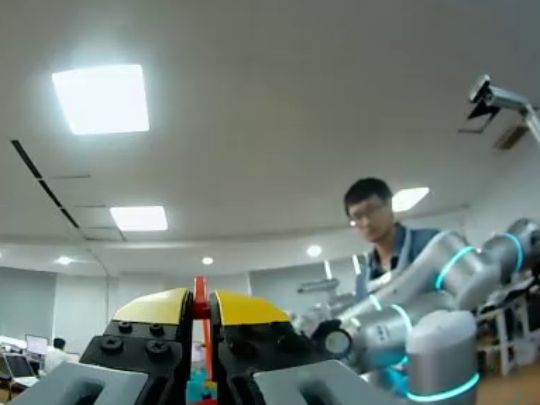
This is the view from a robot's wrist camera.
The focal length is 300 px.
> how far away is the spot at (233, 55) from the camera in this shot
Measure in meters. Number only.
1.57
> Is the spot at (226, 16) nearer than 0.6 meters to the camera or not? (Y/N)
N
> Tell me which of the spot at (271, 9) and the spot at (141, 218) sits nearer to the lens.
spot at (271, 9)
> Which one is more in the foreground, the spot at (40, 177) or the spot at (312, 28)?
spot at (312, 28)
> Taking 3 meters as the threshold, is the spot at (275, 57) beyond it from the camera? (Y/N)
N
